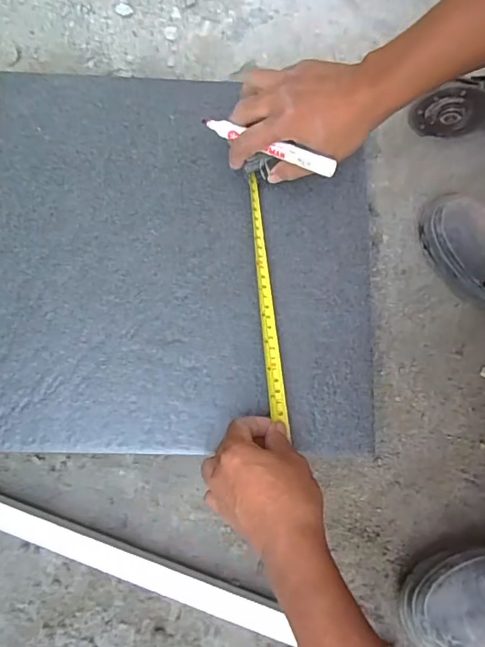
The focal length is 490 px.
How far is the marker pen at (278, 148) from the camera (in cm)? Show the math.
Edge pixels: (204, 120), (335, 171)
Physical size across the view ≈ 13.1 cm
Size in the image = sqrt((335 - 204)^2 + (171 - 120)^2) = 141 px
Distance = focal length * physical size / size in the image = 490 * 13.1 / 141 = 45.5 cm
